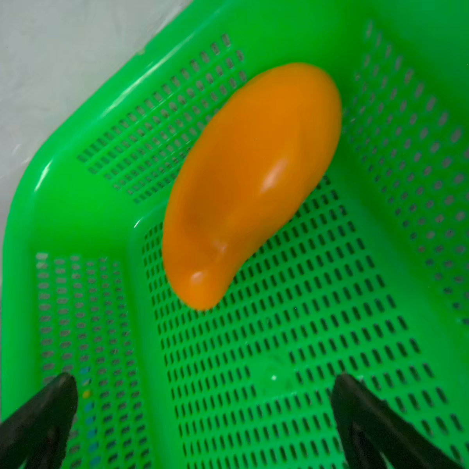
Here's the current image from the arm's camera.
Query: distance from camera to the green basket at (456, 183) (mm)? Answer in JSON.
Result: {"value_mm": 110}
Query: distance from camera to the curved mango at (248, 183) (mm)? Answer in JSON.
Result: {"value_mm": 137}
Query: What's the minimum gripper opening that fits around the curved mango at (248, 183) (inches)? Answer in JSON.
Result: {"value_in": 2.7}
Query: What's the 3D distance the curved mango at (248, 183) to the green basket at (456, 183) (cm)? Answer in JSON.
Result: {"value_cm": 8.8}
